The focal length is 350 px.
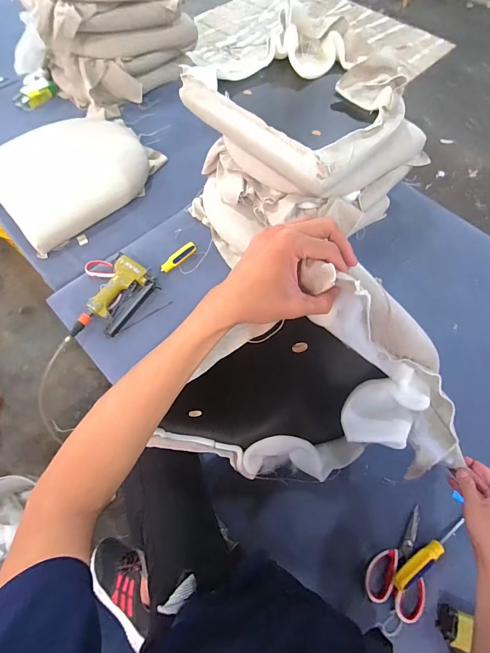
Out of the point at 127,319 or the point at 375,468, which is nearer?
the point at 375,468

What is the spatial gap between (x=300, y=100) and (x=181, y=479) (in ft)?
3.041

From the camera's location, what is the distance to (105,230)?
1.048m

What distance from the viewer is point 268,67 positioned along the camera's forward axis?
3.012ft

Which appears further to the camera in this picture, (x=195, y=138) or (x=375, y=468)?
(x=195, y=138)

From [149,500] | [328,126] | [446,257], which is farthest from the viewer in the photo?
[446,257]

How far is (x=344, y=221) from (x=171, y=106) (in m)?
0.876

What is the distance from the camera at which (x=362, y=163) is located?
32.06 inches

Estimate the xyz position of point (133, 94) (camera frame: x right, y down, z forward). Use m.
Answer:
(-0.394, -0.820, 1.231)

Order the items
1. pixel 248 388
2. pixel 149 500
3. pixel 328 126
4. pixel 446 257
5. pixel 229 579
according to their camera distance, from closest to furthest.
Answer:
pixel 229 579, pixel 149 500, pixel 248 388, pixel 328 126, pixel 446 257

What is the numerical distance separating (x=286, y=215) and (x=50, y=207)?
67.0cm

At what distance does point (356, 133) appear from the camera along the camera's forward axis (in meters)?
0.787

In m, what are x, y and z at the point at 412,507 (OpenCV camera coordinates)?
(0.337, 0.364, 0.699)

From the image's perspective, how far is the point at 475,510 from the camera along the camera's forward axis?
1.655ft

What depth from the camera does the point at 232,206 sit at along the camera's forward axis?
96.4cm

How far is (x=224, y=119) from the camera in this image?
2.662 feet

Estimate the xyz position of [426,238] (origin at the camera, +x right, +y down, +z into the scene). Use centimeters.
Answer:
(52.4, -25.6, 100.8)

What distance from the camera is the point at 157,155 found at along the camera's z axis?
1163 mm

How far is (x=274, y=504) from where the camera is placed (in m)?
0.694

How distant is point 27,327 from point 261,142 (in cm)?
156.3

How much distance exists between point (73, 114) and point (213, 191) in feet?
2.518

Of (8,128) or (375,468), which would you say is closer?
(375,468)

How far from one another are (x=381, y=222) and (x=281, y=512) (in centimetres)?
84.9
